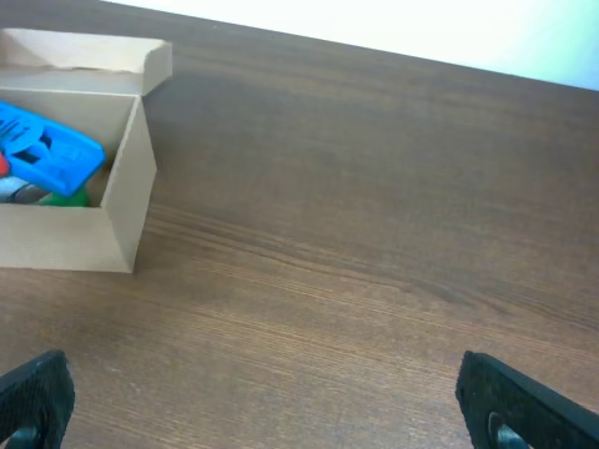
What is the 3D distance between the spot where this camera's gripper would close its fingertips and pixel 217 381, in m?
0.256

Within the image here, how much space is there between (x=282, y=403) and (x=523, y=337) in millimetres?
231

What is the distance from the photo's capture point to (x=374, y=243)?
426 mm

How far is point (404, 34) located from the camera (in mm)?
629

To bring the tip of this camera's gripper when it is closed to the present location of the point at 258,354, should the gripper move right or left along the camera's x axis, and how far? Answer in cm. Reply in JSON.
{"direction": "left", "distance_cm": 2.7}

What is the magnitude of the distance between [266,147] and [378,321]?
0.240 metres

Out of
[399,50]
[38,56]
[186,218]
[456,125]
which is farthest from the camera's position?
[399,50]

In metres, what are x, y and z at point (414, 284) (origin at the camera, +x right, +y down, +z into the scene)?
(0.112, 0.059, 0.404)

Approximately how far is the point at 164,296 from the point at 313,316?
137mm

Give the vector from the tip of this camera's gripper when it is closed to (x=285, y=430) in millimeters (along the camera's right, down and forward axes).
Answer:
(-4, 125, 217)

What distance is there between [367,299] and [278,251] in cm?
9.7

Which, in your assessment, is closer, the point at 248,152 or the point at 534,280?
the point at 534,280

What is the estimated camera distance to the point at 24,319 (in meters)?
0.330

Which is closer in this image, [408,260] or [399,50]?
[408,260]

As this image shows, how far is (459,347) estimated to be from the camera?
14.64 inches

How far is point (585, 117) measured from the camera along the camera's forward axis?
0.603 m

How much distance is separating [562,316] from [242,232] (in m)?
0.319

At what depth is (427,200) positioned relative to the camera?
47.1 centimetres

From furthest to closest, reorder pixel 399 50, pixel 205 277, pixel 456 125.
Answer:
pixel 399 50 > pixel 456 125 > pixel 205 277

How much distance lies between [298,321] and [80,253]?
0.661ft

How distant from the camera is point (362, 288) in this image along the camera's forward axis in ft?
1.290

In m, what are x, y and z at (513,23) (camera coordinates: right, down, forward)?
(0.304, -0.288, 0.597)

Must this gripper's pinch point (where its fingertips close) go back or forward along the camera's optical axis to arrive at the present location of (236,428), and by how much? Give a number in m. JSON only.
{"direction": "forward", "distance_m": 0.213}

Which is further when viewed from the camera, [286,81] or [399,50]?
[399,50]

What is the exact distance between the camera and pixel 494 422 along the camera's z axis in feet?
0.279

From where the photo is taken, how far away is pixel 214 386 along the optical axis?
0.323 meters

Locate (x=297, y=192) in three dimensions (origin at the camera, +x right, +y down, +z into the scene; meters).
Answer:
(-0.003, -0.035, 0.453)
